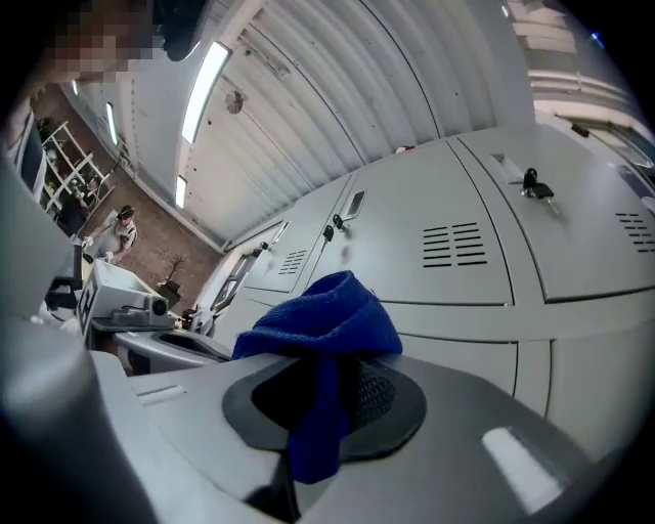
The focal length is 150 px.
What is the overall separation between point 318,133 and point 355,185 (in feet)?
4.491

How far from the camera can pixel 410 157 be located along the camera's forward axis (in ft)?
1.038

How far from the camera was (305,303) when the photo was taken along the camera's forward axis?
0.089 meters

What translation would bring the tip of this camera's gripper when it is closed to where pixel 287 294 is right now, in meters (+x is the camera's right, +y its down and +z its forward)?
(-0.067, 0.004, 0.169)

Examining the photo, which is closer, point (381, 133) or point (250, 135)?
point (381, 133)

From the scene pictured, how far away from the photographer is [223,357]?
0.300 ft

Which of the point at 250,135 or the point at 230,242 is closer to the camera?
the point at 250,135

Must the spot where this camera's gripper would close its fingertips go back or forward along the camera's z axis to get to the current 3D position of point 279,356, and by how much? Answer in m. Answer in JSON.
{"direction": "back", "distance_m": 0.028}

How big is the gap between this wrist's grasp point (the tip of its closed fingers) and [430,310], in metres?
0.104

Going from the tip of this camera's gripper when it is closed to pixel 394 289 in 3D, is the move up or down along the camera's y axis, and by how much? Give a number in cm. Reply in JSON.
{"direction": "up", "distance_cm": 2.5}

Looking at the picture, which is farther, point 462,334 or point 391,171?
point 391,171

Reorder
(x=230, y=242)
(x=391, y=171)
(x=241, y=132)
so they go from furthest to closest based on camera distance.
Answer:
(x=230, y=242), (x=241, y=132), (x=391, y=171)

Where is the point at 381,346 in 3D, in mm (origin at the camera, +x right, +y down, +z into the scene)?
(34, 52, 88)

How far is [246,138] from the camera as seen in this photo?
1.438 metres

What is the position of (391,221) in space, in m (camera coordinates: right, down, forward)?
(0.100, -0.065, 0.227)

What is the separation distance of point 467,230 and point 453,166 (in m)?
0.171

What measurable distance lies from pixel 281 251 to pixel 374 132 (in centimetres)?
140.2

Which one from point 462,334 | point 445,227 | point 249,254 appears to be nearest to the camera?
point 462,334

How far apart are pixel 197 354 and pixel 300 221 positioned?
434mm

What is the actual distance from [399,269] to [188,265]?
5.034 metres

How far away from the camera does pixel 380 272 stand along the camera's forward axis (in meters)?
0.186

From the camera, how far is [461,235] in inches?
5.62

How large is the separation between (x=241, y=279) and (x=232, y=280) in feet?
1.715

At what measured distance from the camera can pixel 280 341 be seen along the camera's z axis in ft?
0.282

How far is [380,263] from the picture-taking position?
194 millimetres

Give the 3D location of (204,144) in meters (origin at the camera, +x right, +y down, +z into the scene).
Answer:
(-1.816, -1.746, 1.572)

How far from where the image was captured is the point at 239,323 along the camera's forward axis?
316mm
